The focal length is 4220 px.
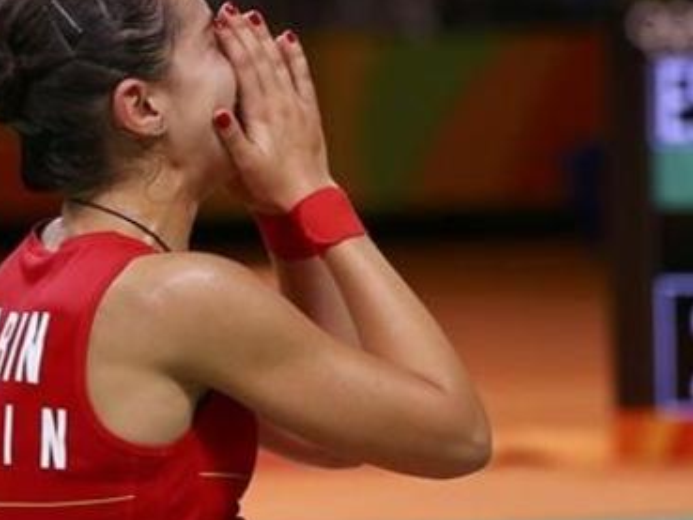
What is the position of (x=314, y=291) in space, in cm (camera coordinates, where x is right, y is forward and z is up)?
(-5, 702, -5)

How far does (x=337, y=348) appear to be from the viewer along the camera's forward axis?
6.68 meters

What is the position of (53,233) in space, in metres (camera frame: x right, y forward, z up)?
(-0.49, 7.04, 0.04)

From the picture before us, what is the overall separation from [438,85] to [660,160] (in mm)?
13737

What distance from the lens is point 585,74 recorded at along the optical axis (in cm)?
3008

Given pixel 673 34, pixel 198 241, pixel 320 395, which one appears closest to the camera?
pixel 320 395

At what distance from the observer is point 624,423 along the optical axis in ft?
52.7

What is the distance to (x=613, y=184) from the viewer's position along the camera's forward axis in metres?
15.9

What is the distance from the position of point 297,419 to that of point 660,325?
9307 millimetres

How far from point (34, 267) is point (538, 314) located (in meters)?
17.7

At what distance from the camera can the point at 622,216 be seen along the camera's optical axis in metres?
15.9

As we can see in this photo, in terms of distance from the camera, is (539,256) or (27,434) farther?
(539,256)

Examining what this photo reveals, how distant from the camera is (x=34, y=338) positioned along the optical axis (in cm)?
681

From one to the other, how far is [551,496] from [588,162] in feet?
50.1

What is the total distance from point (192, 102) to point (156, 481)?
62 cm

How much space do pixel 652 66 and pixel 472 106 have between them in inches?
549

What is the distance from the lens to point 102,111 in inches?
270

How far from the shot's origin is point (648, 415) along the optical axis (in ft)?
52.4

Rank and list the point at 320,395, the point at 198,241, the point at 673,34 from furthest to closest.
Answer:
the point at 198,241
the point at 673,34
the point at 320,395

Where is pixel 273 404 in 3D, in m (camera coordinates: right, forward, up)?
(-0.12, 6.66, -0.23)

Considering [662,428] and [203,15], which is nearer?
[203,15]

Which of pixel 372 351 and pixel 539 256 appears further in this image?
pixel 539 256

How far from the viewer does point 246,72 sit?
269 inches
